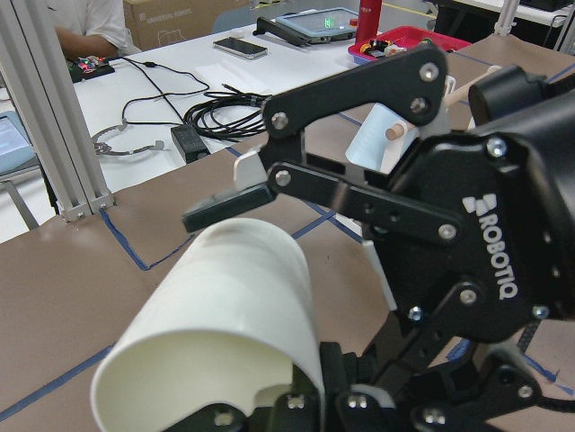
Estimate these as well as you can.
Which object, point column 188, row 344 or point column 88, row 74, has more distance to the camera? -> point column 88, row 74
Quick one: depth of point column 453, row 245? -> approximately 141 mm
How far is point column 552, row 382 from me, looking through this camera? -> approximately 418 mm
